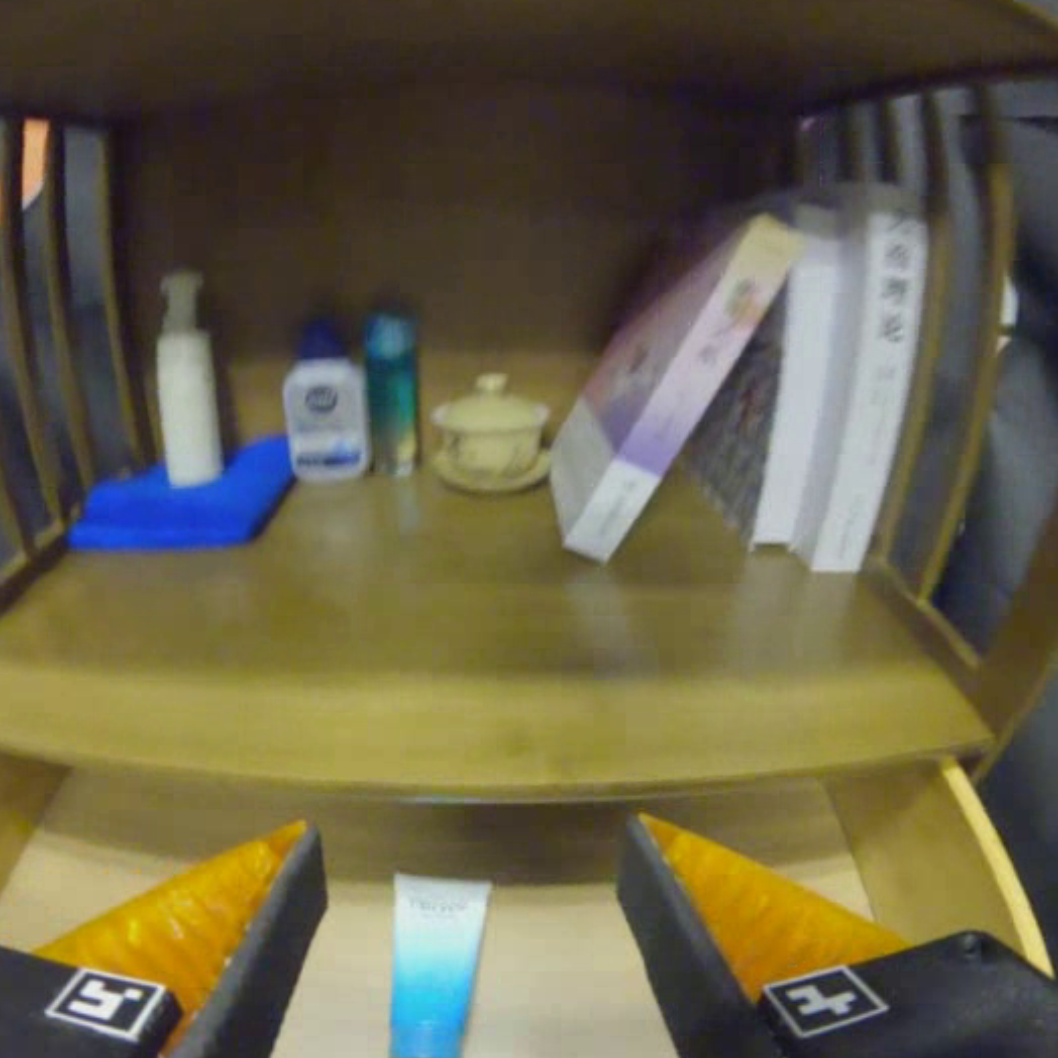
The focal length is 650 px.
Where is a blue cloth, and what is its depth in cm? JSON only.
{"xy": [182, 509], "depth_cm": 39.9}
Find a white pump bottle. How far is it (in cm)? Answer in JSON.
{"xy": [188, 380], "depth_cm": 44.6}
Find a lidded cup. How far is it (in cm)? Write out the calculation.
Location: (489, 435)
Opposite edges: (435, 433), (548, 433)
Apparent size = 548 - 435 = 113 px
True size: about 7.9 cm
Depth = focal length * true size / apparent size = 650 * 7.9 / 113 = 45.4 cm
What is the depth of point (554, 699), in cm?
26.4
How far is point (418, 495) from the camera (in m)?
0.466
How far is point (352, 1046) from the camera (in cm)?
20.4
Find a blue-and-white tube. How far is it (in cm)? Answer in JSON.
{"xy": [439, 974], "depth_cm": 23.1}
